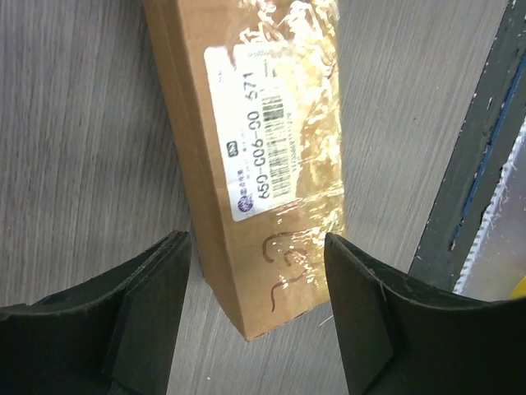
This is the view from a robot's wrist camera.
At what distance from the camera does the box at column 247, row 67 appear? Use centimeters. Roughly is fine. Format: JSON -> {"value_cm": 13}
From end to end, how long is the white label at column 252, row 103? Use centimeters. Roughly is fine. Format: JSON -> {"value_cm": 7}
